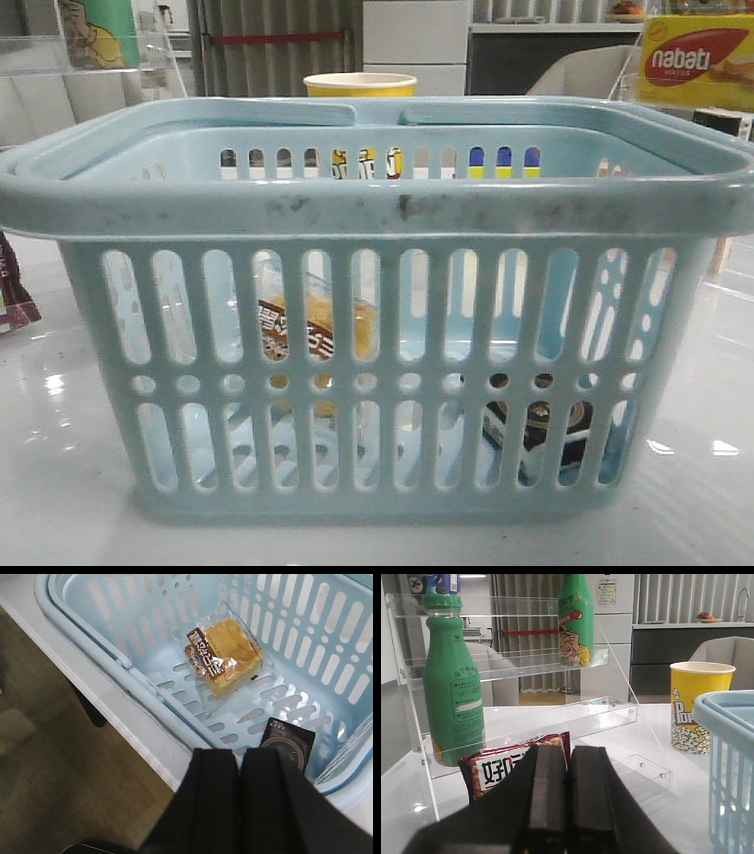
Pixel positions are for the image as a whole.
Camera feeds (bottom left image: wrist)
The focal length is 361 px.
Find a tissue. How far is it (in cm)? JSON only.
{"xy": [290, 739], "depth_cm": 38.9}
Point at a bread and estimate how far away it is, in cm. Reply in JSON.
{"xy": [223, 656], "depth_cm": 42.0}
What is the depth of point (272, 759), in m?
0.11
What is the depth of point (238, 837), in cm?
7.7
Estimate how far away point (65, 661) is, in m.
0.48
